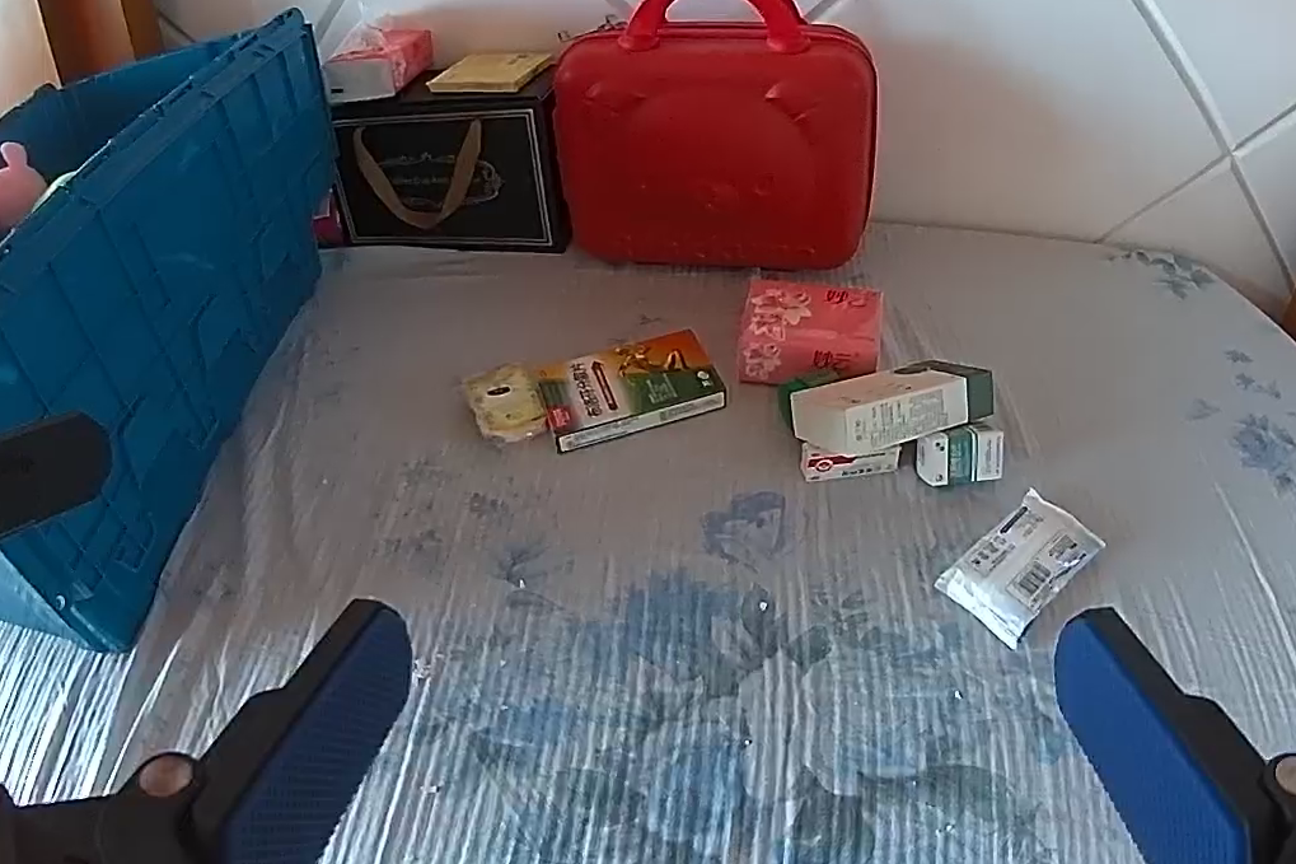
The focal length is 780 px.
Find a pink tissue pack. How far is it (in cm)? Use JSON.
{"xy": [794, 331], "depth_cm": 63.7}
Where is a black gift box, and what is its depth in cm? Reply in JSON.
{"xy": [434, 169], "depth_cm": 75.8}
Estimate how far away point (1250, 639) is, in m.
0.45
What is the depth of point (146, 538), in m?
0.43
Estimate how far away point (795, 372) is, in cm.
64.4
